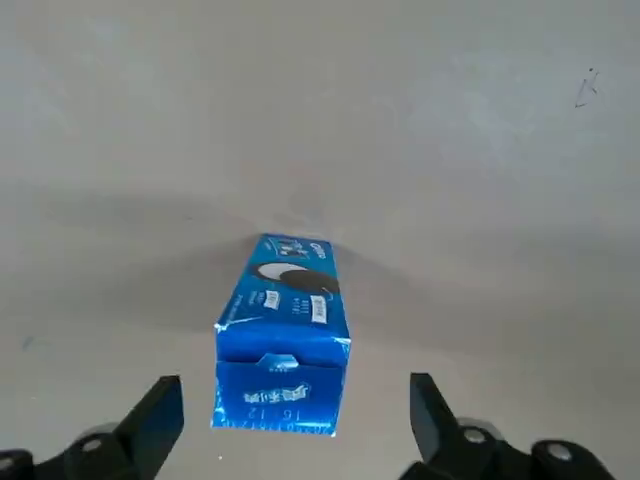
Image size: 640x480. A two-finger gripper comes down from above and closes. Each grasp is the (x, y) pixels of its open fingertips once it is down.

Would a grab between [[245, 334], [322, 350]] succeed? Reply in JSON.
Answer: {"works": false, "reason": "too_narrow"}

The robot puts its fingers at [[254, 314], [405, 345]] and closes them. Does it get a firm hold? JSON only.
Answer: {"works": false, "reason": "finger_hits_object"}

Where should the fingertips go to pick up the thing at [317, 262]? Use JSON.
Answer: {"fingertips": [[207, 339], [361, 356]]}

